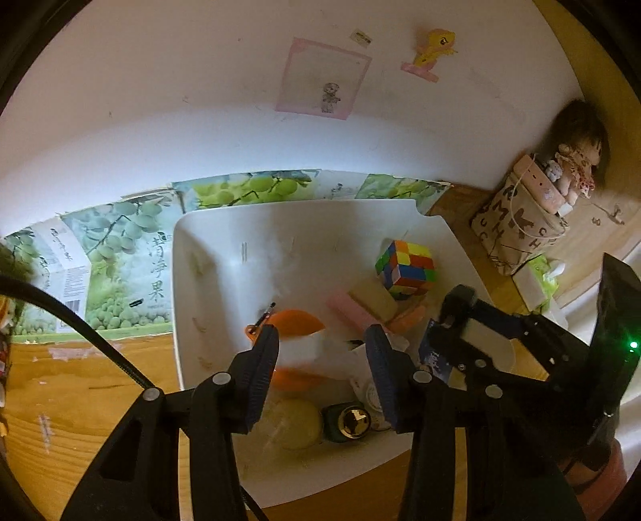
The printed bag at pixel 517,224 lies at roughly 34.6 cm from the camera.
Along the camera's viewing axis, the green grape carton at pixel 120,272 is 23.2 cm out.
The range from the camera to pixel 403,189 is 31.6 cm.
